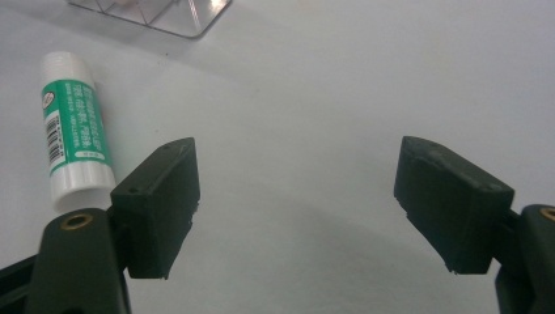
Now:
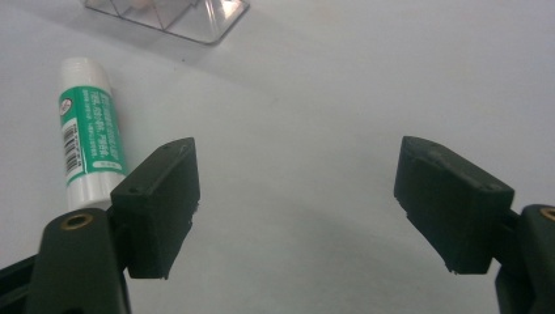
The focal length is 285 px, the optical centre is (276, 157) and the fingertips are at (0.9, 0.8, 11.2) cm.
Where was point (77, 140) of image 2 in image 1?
[60, 131]
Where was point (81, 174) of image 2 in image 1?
[64, 164]
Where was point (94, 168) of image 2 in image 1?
[77, 157]
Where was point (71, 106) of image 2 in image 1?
[53, 99]
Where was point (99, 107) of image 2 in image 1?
[81, 99]
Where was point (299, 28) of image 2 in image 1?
[281, 21]
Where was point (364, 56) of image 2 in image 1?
[347, 50]
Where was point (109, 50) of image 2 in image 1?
[92, 45]
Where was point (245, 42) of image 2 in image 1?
[228, 36]
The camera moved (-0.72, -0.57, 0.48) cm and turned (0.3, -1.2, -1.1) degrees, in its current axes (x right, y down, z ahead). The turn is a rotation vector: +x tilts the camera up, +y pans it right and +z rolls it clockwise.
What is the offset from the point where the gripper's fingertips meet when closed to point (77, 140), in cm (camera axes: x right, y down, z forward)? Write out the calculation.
Same point in image 1: (60, 131)
Lens distortion: small
Without the rotation = (60, 131) rotated by (-0.3, 1.2, 1.1) degrees = (70, 129)
Disparity in y = 129 - 140 = -11 px
Pixels from centre = 129 - 157 = -28 px
Depth = (focal length × move down - pixels from centre × move ahead) / disparity = (285 × (-0.57) - (-28) × 0.48) / (-11) = (-162.45 - (-13.44)) / (-11) = -149.01 / (-11) = 13.5 cm
Right of the camera = (x - centre x) × depth / focal length = (77 - 276) × 13.5 / 285 = -9.4 cm
Down from the camera = (y - centre y) × depth / focal length = (140 - 157) × 13.5 / 285 = -0.8 cm
Offset = (right, down, depth) - fingertips = (-9.4, -0.8, 13.5) - (0.9, 0.8, 11.2) = (-10.3, -1.6, 2.3) cm
Is that point where the fingertips would close? no
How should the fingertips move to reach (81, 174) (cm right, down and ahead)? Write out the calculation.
Same point in image 1: (64, 164)
Lens distortion: small
Without the rotation = (64, 164) rotated by (-0.3, 1.2, 1.1) degrees = (73, 161)
Disparity in y = 161 - 174 = -13 px
Pixels from centre = 161 - 157 = 4 px
Depth = (focal length × move down - pixels from centre × move ahead) / disparity = (285 × (-0.57) - 4 × 0.48) / (-13) = (-162.45 - 1.92) / (-13) = -164.37 / (-13) = 12.6 cm
Right of the camera = (x - centre x) × depth / focal length = (81 - 276) × 12.6 / 285 = -8.6 cm
Down from the camera = (y - centre y) × depth / focal length = (174 - 157) × 12.6 / 285 = 0.8 cm
Offset = (right, down, depth) - fingertips = (-8.6, 0.8, 12.6) - (0.9, 0.8, 11.2) = (-9.5, 0.0, 1.4) cm
Is that point where the fingertips would close? no
